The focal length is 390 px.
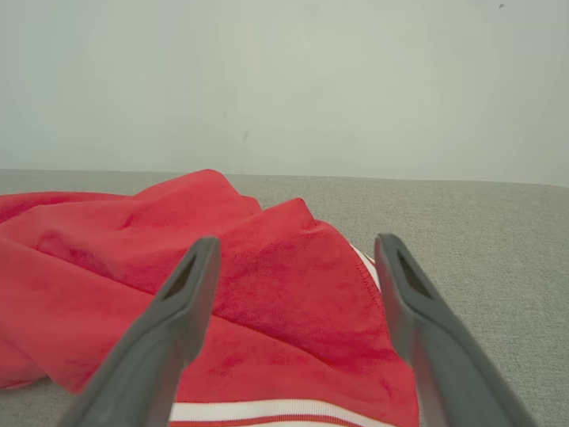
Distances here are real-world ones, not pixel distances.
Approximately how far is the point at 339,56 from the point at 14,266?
19.76 inches

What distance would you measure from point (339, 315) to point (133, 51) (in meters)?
0.588

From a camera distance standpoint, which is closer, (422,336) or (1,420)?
(422,336)

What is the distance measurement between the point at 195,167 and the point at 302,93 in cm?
23.2

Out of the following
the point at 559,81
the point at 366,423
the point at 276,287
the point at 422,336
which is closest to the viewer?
the point at 422,336

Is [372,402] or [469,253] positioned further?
[469,253]

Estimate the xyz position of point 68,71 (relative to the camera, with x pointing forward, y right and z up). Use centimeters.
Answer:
(67.5, -35.5, 23.3)

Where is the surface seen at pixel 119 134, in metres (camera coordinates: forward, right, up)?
(0.710, -0.288, 0.138)

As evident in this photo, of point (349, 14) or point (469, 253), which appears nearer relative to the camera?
point (469, 253)

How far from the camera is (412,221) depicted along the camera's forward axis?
38.0cm

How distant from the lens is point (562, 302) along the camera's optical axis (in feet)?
0.902

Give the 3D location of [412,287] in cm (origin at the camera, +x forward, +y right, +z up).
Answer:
(8.9, 3.0, -1.7)

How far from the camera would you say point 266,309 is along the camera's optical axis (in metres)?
0.239

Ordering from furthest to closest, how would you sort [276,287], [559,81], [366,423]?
[559,81], [276,287], [366,423]

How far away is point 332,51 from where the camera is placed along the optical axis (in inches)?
23.68

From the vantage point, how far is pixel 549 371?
0.732 feet

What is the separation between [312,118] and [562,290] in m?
0.455

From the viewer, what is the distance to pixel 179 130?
2.267 feet

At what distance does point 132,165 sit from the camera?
732mm

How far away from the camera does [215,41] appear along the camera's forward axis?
0.621 m

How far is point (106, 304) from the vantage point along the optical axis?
0.246 metres

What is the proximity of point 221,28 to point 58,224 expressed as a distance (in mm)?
421

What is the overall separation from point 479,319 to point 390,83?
44.3cm
